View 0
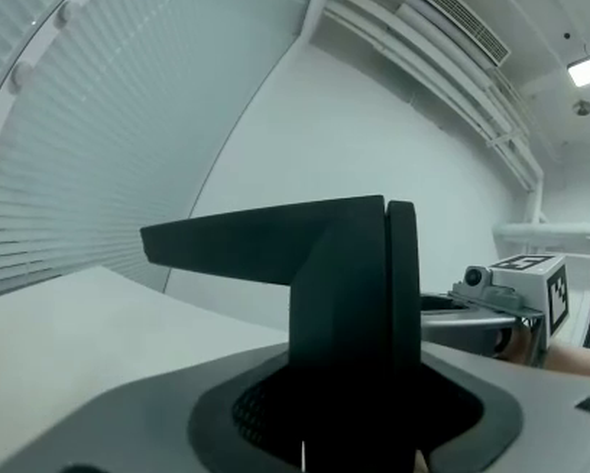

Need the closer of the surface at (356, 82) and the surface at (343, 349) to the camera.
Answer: The surface at (343, 349).
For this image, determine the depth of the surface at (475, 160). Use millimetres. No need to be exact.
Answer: 1855 mm.
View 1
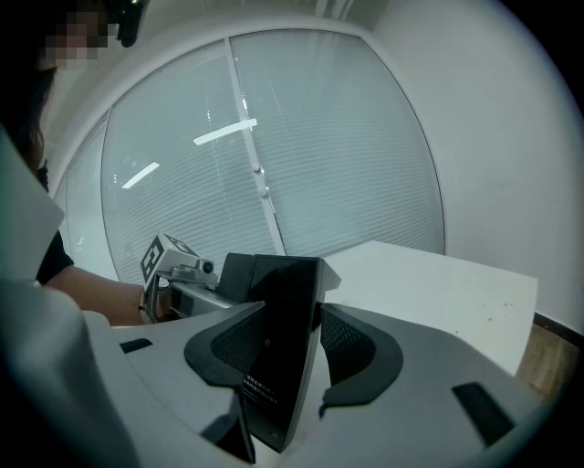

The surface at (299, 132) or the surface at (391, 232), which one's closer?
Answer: The surface at (299, 132).
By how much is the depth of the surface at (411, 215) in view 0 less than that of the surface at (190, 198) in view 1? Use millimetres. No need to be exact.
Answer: 455 mm.
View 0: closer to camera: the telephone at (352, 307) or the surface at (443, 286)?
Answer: The telephone at (352, 307).
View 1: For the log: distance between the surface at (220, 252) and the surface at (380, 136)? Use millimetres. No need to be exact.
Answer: 989 mm.
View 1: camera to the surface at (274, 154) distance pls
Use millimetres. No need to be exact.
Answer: 542 mm.
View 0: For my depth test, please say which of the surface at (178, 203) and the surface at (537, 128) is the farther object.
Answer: The surface at (537, 128).
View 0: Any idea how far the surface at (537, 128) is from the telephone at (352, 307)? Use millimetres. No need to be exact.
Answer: 3045 mm.
